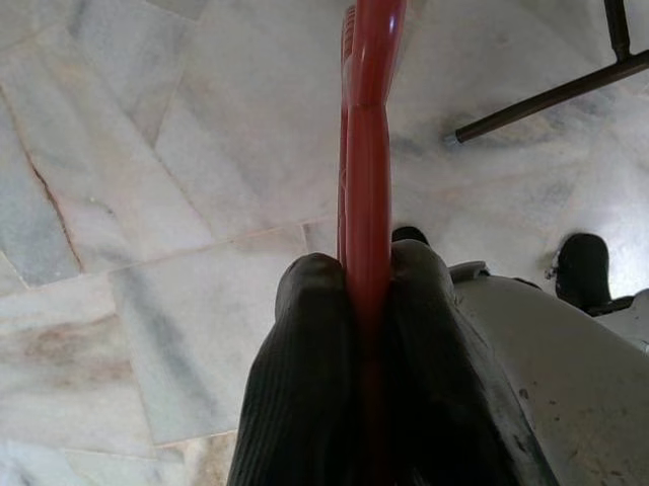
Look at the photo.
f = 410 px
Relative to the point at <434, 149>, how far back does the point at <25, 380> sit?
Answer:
Roughly 4.2 inches
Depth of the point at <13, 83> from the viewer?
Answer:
Roughly 26.9 inches
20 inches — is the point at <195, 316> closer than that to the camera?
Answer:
No
